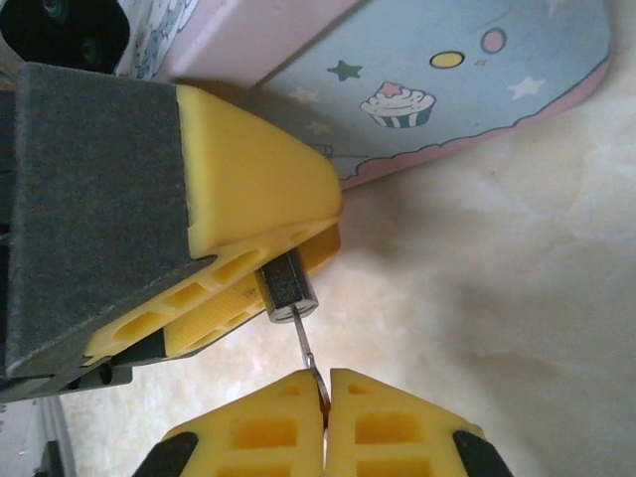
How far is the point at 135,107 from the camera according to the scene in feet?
0.238

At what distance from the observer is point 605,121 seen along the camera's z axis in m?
0.089

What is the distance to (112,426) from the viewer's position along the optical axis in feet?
1.014

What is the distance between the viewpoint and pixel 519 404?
0.301ft

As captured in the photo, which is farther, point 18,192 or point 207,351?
point 207,351

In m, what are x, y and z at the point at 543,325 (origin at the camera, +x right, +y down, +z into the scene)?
(0.053, 0.019, 0.091)

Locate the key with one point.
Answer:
(306,351)

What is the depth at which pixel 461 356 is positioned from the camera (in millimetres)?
105

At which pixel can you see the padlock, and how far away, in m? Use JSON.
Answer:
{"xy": [287, 288], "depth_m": 0.093}

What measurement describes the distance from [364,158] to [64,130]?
0.077 meters

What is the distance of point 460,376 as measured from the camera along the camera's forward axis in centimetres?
10.4

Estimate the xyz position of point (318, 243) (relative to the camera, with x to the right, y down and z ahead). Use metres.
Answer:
(0.000, 0.000, 0.113)

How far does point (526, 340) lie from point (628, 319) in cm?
2.1

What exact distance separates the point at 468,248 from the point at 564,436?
4.9 centimetres

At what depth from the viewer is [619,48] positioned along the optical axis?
0.090m

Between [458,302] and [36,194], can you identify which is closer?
[36,194]

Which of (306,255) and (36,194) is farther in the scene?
(306,255)

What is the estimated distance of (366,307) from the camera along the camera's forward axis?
0.134 meters

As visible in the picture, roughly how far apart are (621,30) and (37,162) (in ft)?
0.414
